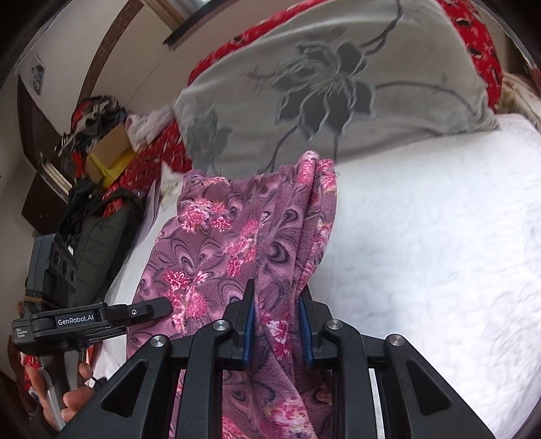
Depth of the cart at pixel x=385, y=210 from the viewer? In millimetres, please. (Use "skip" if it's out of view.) skip
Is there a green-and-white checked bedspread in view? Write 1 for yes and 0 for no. 0
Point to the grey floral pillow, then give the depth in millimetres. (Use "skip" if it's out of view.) x=331, y=78, 237 mm
